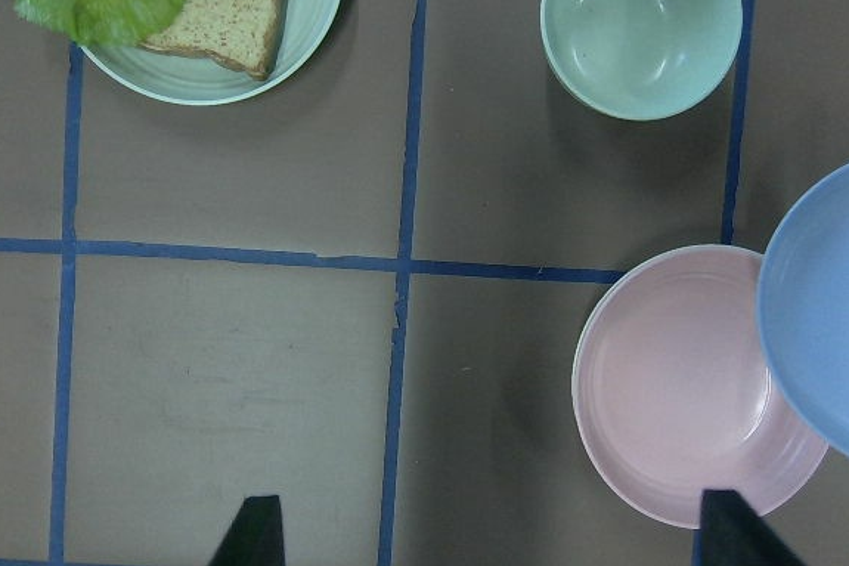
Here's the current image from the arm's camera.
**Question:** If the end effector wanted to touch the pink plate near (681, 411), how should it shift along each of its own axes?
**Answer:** 17.2 centimeters right; 9.5 centimeters down; 34.9 centimeters forward

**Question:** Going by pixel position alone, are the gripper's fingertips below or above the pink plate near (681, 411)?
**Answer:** below

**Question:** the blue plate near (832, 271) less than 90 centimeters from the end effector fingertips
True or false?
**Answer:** true

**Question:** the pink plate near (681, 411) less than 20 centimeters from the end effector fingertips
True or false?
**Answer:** false

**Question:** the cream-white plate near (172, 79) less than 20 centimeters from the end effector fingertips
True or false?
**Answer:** false

